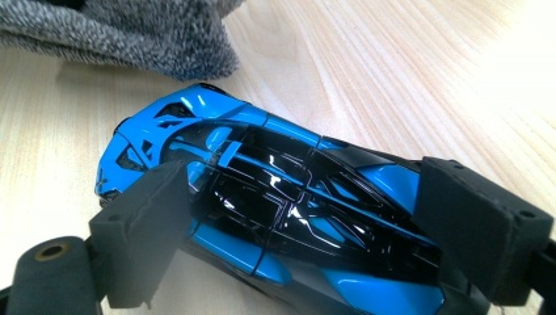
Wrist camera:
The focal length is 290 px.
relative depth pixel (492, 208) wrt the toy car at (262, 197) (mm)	-25
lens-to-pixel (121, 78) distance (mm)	168
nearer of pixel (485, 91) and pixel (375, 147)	pixel (375, 147)
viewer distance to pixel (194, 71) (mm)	122
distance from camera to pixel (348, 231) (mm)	83
